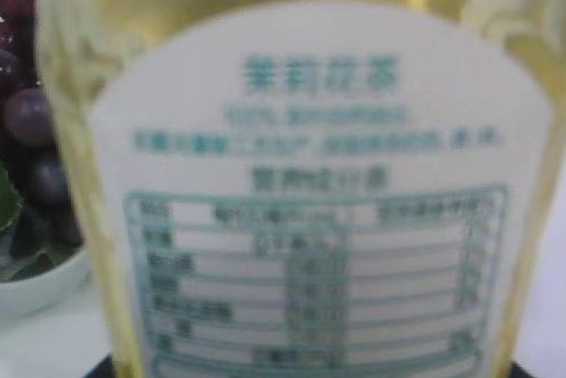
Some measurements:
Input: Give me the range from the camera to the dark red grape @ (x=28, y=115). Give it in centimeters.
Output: Depth: 18.3 cm.
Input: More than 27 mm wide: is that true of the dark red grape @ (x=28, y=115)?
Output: No.
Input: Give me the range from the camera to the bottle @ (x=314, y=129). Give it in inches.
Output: The camera is 2.0 in from the bottle @ (x=314, y=129).
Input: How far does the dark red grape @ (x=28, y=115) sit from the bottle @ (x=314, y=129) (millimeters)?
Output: Around 160 mm.
